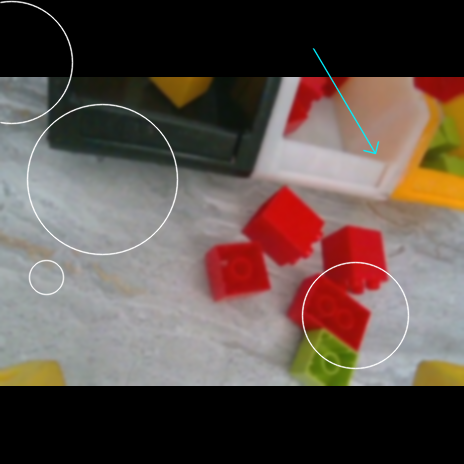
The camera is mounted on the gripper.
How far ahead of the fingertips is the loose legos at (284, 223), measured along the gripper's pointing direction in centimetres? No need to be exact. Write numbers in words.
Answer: fourteen centimetres
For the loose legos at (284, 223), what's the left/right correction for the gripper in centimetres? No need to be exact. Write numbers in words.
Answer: right: three centimetres
